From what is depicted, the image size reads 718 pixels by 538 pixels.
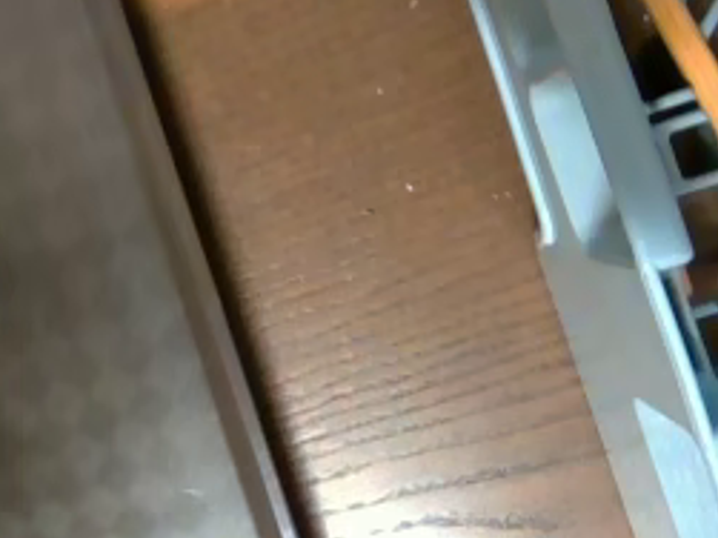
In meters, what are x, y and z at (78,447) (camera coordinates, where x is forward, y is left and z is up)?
(0.282, 0.088, -0.057)

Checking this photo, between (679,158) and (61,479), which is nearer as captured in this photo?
(679,158)

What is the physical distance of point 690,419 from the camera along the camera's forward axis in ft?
0.587

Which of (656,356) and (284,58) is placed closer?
(656,356)

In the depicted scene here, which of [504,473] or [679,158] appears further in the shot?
[504,473]

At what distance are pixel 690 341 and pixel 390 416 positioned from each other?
0.354ft

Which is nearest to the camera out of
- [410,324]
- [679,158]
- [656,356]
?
[656,356]

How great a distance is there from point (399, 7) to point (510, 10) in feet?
0.234

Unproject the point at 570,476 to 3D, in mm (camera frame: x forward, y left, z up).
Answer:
(275, -57, -58)

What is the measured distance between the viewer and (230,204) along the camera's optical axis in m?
0.275

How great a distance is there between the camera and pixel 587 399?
271mm

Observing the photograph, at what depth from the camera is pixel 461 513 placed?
0.279 metres

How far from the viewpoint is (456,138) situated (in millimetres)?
269

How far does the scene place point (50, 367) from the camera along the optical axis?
0.280 m

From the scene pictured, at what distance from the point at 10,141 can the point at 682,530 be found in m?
0.209

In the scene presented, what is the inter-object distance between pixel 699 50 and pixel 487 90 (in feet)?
0.177

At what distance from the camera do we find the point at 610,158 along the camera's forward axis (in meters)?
0.170

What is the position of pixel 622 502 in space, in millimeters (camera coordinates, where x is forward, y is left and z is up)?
(276, -70, -65)

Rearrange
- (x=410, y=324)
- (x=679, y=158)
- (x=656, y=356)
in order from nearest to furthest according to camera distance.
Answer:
1. (x=656, y=356)
2. (x=679, y=158)
3. (x=410, y=324)

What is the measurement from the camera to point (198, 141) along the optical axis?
10.78 inches

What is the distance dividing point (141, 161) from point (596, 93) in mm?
146

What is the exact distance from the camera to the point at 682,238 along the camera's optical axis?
0.561 ft

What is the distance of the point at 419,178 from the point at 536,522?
0.103 metres
